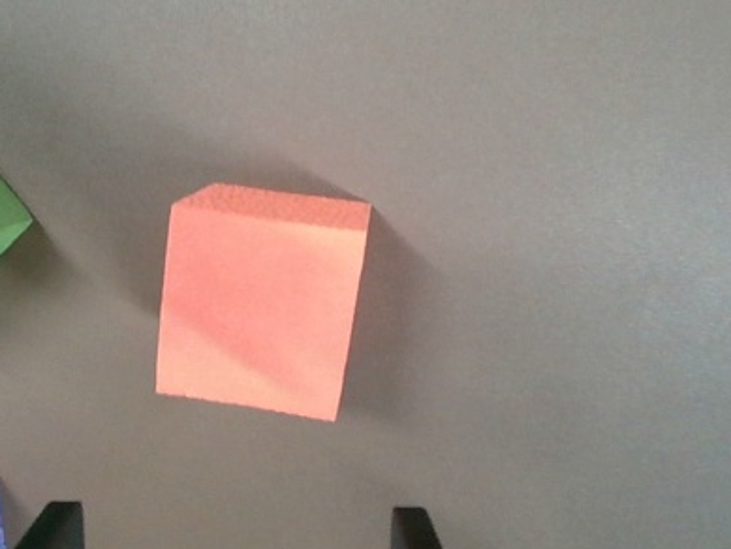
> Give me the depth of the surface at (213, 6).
About 25.8 cm
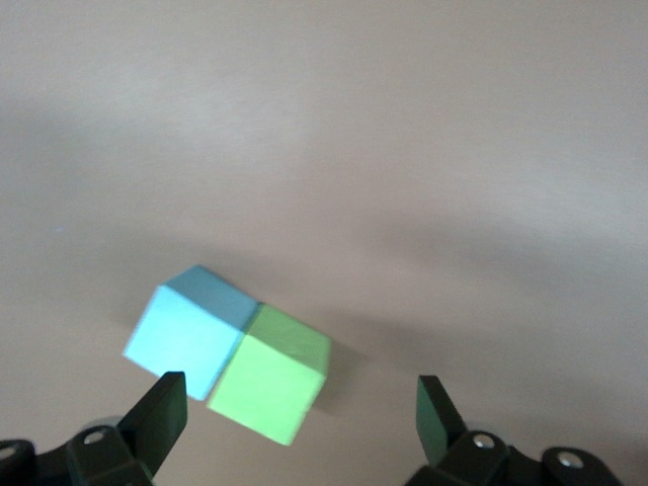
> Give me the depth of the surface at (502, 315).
About 30.2 cm
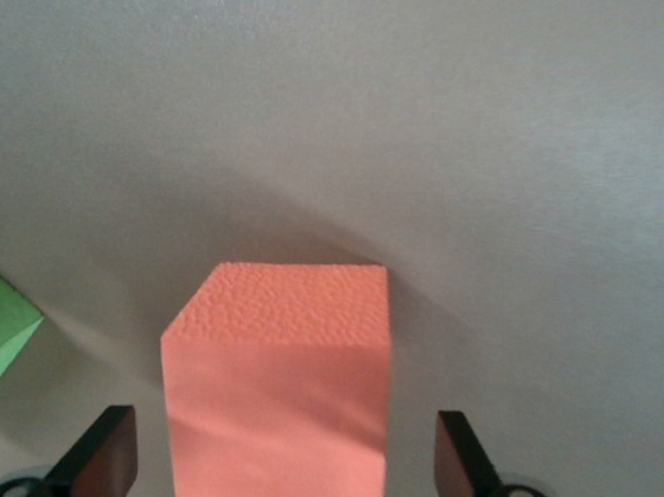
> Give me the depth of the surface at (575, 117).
About 17.1 cm
